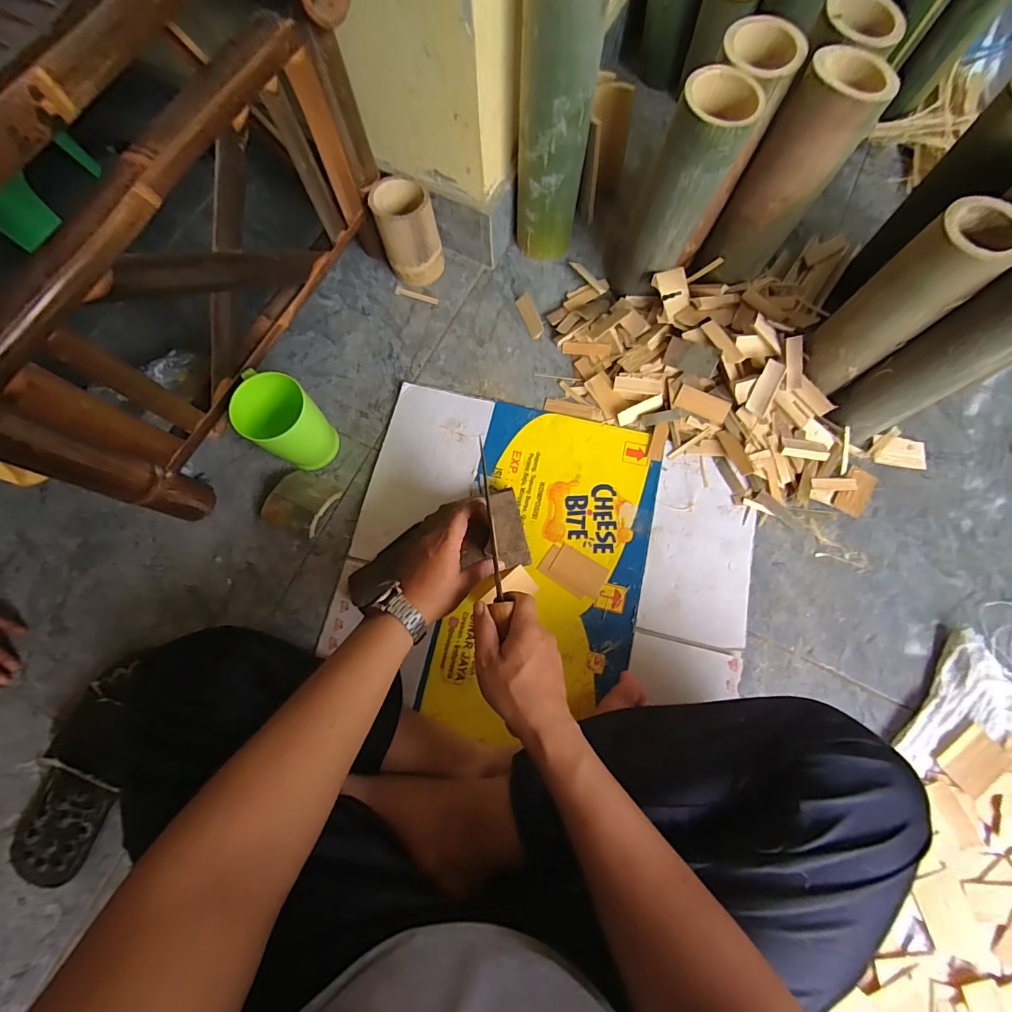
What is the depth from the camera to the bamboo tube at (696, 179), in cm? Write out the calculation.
Edges: (732, 67), (636, 293)
Physical span across the view ≈ 31.8 cm
Apparent span = √((732 - 636)² + (293 - 67)²) = 246 px
Focal length ≈ 450 px
Depth = focal length × physical span / apparent span = 450 × 31.8 / 246 = 58.2 cm
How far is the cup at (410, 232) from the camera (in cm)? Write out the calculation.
Edges: (390, 176), (428, 286)
Physical span across the view ≈ 17.8 cm
Apparent span = √((428 - 390)² + (286 - 176)²) = 116 px
Depth = focal length × physical span / apparent span = 450 × 17.8 / 116 = 69.1 cm
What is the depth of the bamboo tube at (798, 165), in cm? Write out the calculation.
Edges: (869, 52), (717, 281)
Physical span across the view ≈ 35.2 cm
Apparent span = √((869 - 717)² + (281 - 52)²) = 275 px
Depth = focal length × physical span / apparent span = 450 × 35.2 / 275 = 57.6 cm
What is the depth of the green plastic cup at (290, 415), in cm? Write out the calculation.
Edges: (235, 388), (339, 450)
Physical span across the view ≈ 16.0 cm
Apparent span = √((339 - 235)² + (450 - 388)²) = 121 px
Depth = focal length × physical span / apparent span = 450 × 16.0 / 121 = 59.5 cm
